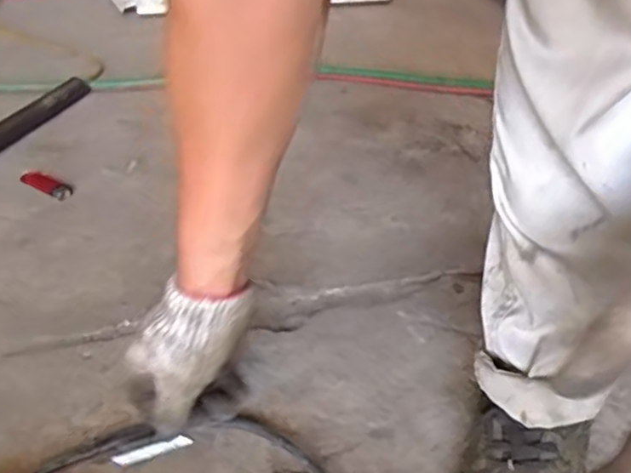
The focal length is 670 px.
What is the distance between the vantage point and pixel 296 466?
0.540m

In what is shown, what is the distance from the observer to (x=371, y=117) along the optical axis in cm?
109.4

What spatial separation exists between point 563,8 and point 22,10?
4.771ft

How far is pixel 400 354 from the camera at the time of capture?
648 millimetres

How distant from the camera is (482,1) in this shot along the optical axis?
7.618 feet

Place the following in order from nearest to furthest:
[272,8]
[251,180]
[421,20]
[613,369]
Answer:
[613,369] < [272,8] < [251,180] < [421,20]

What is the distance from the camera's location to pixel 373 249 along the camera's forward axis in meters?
0.794

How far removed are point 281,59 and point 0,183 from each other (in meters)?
0.666

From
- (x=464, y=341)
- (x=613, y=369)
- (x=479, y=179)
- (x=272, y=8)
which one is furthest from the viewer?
(x=479, y=179)

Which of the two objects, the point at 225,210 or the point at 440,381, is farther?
the point at 440,381

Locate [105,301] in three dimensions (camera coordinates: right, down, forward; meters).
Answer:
(-0.215, 0.068, 0.705)

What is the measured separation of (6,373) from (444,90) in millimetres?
872

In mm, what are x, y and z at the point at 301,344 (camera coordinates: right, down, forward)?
(-13, 107, 649)

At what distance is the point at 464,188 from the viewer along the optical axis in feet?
3.009

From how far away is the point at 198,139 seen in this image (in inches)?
16.01

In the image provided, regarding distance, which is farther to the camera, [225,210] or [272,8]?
[225,210]

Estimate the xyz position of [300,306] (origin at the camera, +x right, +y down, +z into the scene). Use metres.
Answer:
(-0.015, 0.076, 0.713)

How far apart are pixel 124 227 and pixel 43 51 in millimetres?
698

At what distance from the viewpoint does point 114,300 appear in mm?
701

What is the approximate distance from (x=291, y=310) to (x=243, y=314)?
0.220 metres

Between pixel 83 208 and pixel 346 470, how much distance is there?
508 mm

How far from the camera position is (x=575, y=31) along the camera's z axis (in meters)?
0.356

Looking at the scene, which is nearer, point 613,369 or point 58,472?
point 613,369
